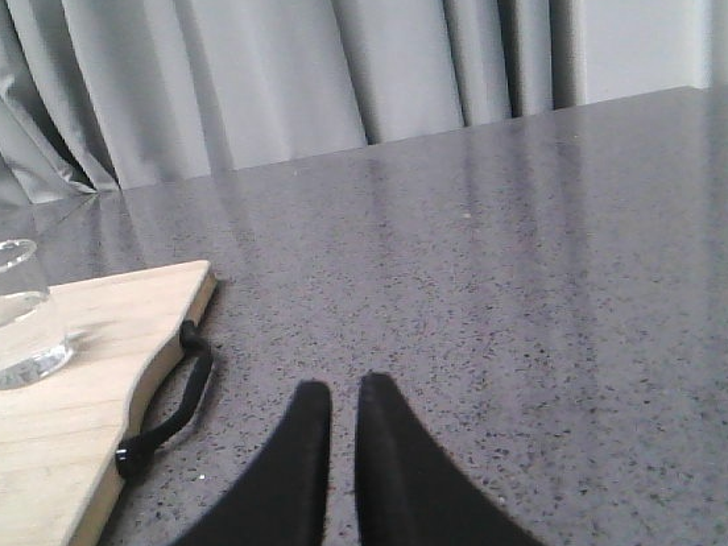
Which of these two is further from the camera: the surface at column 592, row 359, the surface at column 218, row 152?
The surface at column 218, row 152 is further.
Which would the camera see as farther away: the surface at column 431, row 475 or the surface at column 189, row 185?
The more distant is the surface at column 189, row 185.
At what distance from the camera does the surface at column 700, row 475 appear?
Around 21.8 cm.
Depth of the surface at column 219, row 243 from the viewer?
It's 51.4 cm away.
